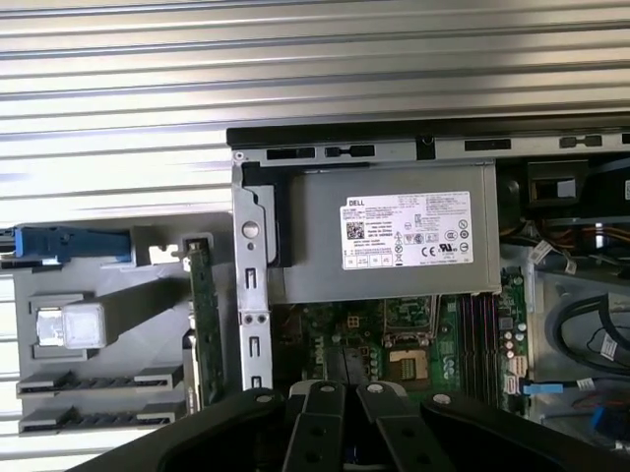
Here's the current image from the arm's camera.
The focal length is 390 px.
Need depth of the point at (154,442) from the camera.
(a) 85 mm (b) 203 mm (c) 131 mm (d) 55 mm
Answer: a
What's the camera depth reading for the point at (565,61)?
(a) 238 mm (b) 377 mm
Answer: b
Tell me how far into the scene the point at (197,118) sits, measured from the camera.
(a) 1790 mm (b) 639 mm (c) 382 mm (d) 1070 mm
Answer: c
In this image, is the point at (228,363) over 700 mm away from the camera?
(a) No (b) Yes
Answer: a
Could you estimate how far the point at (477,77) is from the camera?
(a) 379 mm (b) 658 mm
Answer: a
